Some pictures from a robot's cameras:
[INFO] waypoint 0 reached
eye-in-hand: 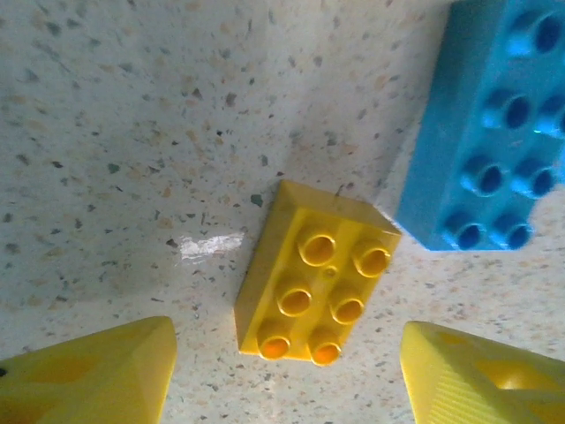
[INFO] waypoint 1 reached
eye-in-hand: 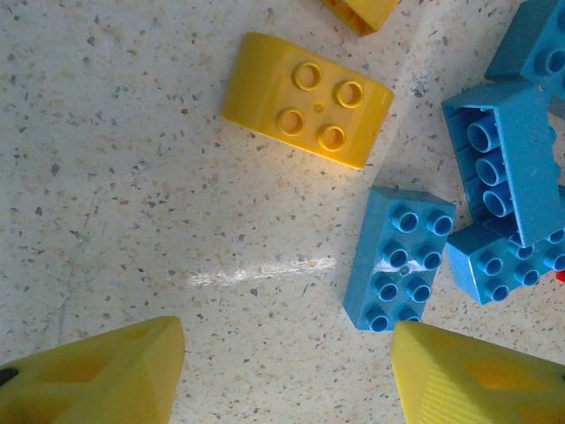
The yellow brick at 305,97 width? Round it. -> approx. 3 cm
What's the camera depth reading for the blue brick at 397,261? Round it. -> approx. 14 cm
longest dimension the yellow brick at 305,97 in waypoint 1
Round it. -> approx. 6 cm
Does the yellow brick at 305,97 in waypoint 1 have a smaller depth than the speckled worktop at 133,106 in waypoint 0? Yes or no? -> no
